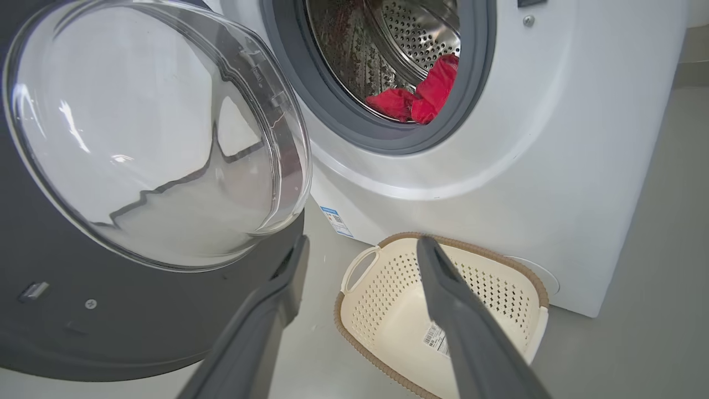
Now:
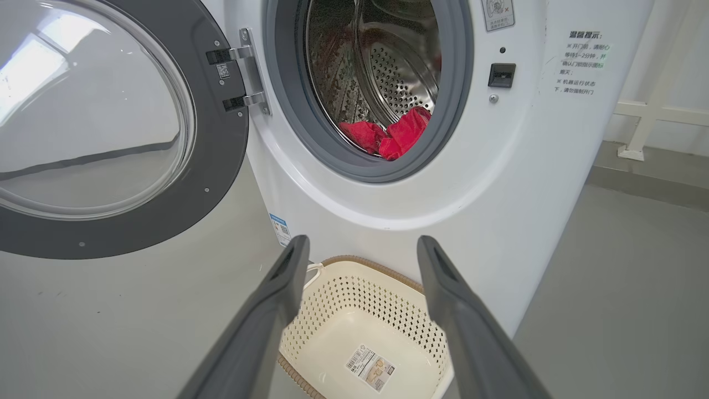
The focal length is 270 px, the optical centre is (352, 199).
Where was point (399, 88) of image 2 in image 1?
[422, 40]
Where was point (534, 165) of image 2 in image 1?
[600, 87]
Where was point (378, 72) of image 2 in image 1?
[395, 30]
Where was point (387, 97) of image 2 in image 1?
[412, 54]
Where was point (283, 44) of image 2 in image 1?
[287, 33]
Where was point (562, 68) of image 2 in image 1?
out of view
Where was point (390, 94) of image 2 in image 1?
[414, 50]
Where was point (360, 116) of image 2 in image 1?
[387, 84]
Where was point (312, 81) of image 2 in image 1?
[327, 63]
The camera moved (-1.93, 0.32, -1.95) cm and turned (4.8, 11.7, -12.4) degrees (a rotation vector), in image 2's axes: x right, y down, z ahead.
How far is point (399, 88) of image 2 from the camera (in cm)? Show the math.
Match in image 1: (422, 40)
Lens distortion: small
Corrected for the turn = (422, 40) rotated by (-4.8, -11.7, 12.4) degrees = (391, 86)
Shift in x = 391 − 399 = -8 px, too small to triangulate
Depth ≈ 67.9 cm
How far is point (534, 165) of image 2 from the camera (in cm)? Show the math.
Match in image 1: (600, 87)
Lens distortion: too large to triangulate
Depth ≈ 27.4 cm
